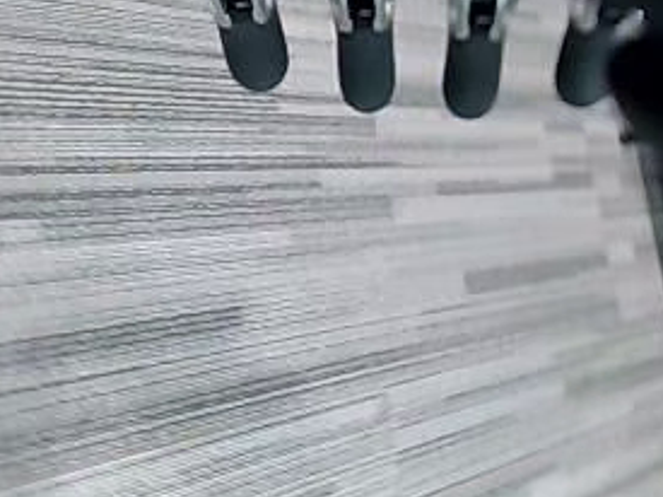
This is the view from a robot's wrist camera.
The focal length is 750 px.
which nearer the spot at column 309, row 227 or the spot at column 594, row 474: The spot at column 309, row 227.
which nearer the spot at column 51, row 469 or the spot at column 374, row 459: The spot at column 51, row 469.
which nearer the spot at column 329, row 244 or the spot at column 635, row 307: The spot at column 329, row 244.
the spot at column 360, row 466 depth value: 78.3 centimetres.
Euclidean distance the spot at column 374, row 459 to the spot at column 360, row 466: 1.8 centimetres.
